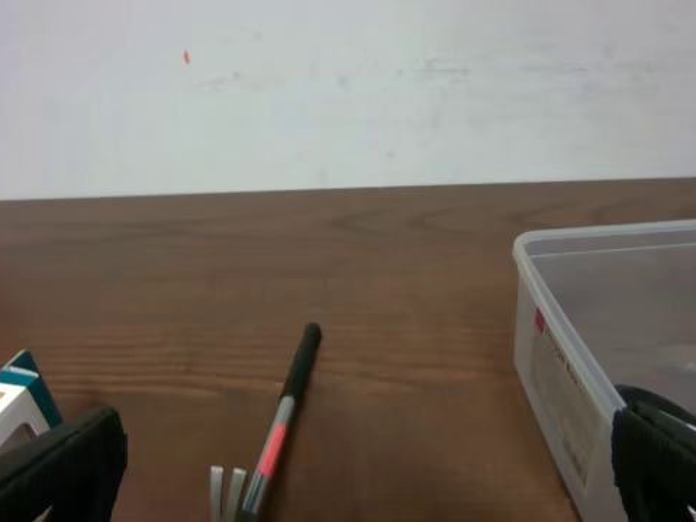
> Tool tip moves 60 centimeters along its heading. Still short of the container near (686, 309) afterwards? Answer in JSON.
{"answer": false}
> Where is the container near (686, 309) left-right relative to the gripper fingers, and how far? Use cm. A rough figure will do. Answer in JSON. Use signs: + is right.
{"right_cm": 23}
